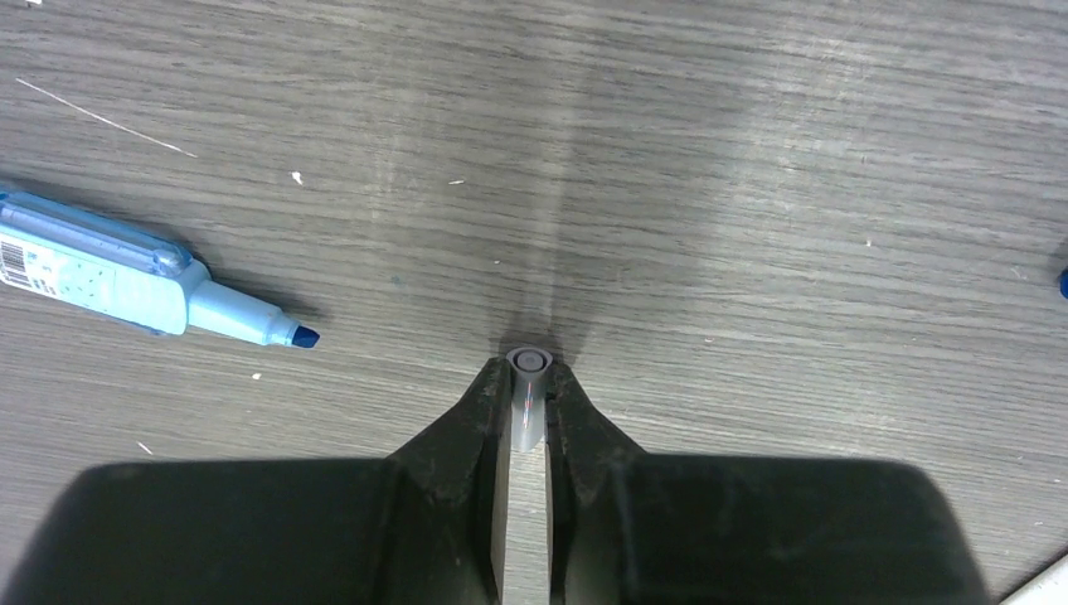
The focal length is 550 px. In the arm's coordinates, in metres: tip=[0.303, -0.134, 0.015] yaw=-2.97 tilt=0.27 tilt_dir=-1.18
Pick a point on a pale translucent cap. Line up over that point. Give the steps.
Pale translucent cap: pixel (529, 363)
Going straight down, the gripper lands at: (525, 363)
Offset right in the picture ≈ 0.002 m
Offset up in the picture ≈ 0.006 m
Picture right, in the arm's axes = (cos(yaw), sin(yaw)) = (cos(-2.97), sin(-2.97)) = (-0.985, -0.171)
Picture up, in the arm's axes = (-sin(yaw), cos(yaw)) = (0.171, -0.985)
Move = offset right * picture right + offset up * picture up = 0.002 * (-0.985, -0.171) + 0.006 * (0.171, -0.985) = (-0.001, -0.006) m
Goal = tip + move = (0.303, -0.134) + (-0.001, -0.006) = (0.302, -0.140) m
Length of the move = sqrt((-0.001)^2 + (-0.006)^2) = 0.006 m
Lined up already (within 0.02 m)? 0.006 < 0.02, so yes
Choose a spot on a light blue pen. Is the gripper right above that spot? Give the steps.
Light blue pen: pixel (101, 267)
Going straight down, the gripper lands at: (525, 363)
Offset right in the picture ≈ -0.100 m
Offset up in the picture ≈ 0.035 m
Picture right, in the arm's axes = (cos(yaw), sin(yaw)) = (cos(-2.97), sin(-2.97)) = (-0.985, -0.171)
Picture up, in the arm's axes = (-sin(yaw), cos(yaw)) = (0.171, -0.985)
Move = offset right * picture right + offset up * picture up = -0.100 * (-0.985, -0.171) + 0.035 * (0.171, -0.985) = (0.104, -0.017) m
Goal = tip + move = (0.303, -0.134) + (0.104, -0.017) = (0.407, -0.151) m
Length of the move = sqrt(0.104^2 + (-0.017)^2) = 0.105 m
Lined up (within 0.02 m)? 0.105 >= 0.02, so no
